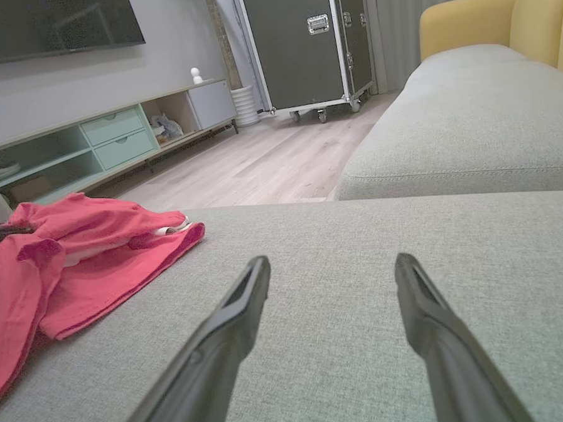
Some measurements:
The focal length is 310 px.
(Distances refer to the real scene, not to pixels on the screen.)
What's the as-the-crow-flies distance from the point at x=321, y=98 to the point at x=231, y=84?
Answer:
approx. 1.17 metres
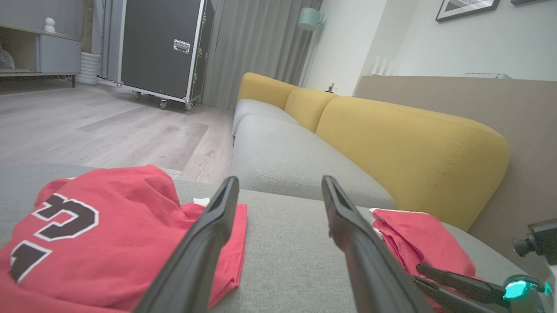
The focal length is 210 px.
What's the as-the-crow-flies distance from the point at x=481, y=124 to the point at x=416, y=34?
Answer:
approx. 1.35 metres
